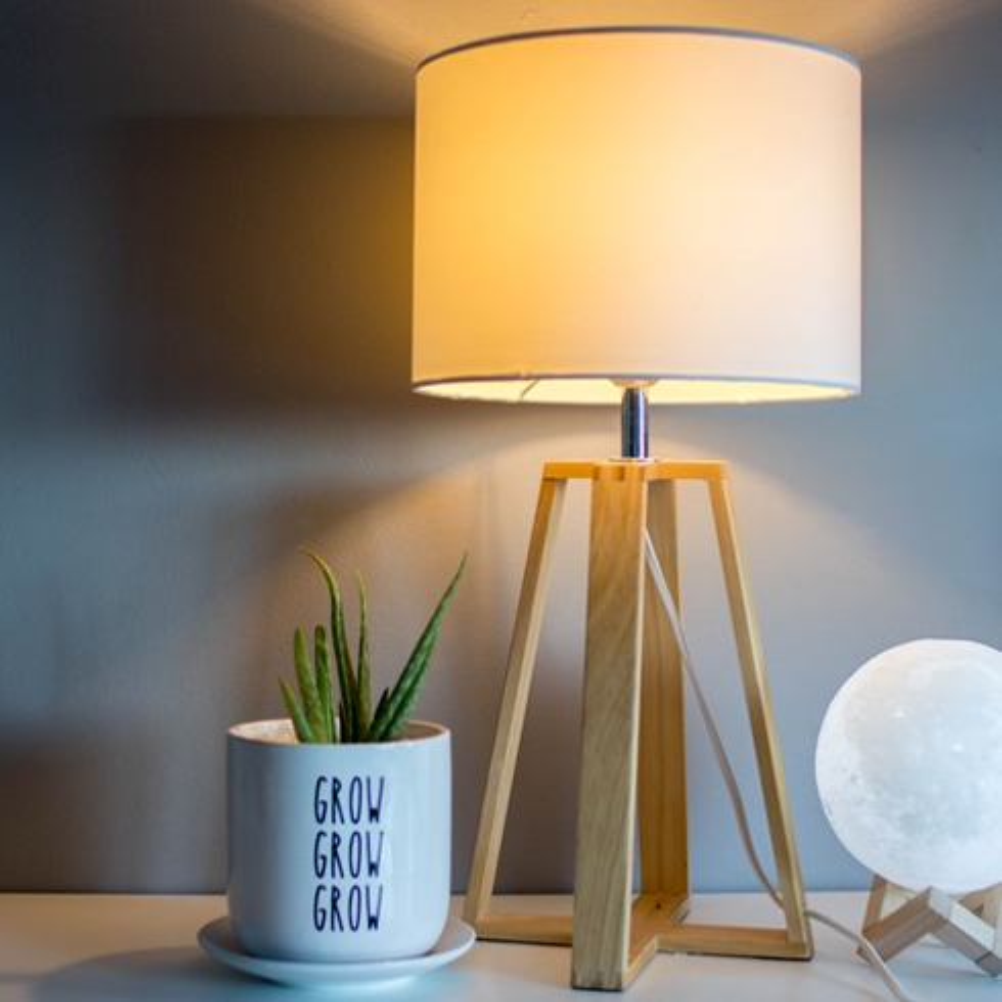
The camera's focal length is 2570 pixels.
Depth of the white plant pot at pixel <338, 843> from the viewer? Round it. The depth is 128 cm.
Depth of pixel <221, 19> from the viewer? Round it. The depth is 151 cm.
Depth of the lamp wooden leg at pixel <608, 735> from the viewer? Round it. The depth is 132 cm.
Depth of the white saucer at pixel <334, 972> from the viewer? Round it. The depth is 128 cm.
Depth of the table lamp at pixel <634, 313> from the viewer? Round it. The depth is 128 cm.
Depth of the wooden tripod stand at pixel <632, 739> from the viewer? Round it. The depth is 132 cm.
